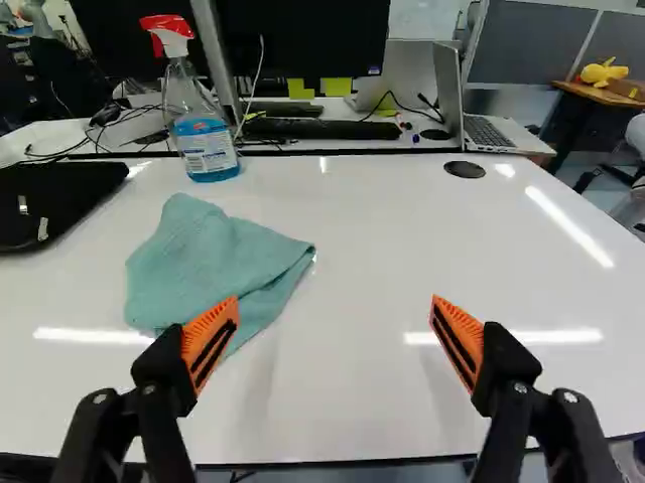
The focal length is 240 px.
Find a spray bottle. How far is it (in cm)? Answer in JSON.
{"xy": [205, 141], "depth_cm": 46.0}
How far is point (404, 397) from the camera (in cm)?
20.1
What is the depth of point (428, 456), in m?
0.172
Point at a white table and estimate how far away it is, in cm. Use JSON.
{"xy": [372, 242], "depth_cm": 36.0}
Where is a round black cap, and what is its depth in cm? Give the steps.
Pixel: (464, 170)
Endpoints: (444, 170), (484, 170)
Apparent size = 484 - 444 = 40 px
Real size ≈ 8.9 cm
Depth = focal length × real size / apparent size = 240 × 8.9 / 40 = 53.4 cm
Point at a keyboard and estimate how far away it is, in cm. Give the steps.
Pixel: (320, 129)
Endpoints: (243, 127), (399, 129)
Apparent size = √((399 - 243)² + (129 - 127)²) = 156 px
Real size ≈ 43.7 cm
Depth = focal length × real size / apparent size = 240 × 43.7 / 156 = 67.2 cm
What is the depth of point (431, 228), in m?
0.387
